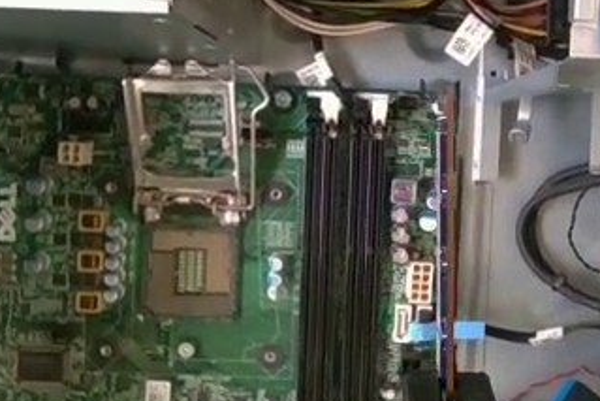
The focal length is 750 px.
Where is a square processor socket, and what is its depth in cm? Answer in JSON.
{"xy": [192, 260], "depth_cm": 33.8}
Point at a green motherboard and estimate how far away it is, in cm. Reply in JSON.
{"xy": [113, 352], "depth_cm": 33.9}
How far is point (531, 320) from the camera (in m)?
0.360
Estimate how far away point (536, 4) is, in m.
0.320
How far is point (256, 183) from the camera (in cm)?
33.8
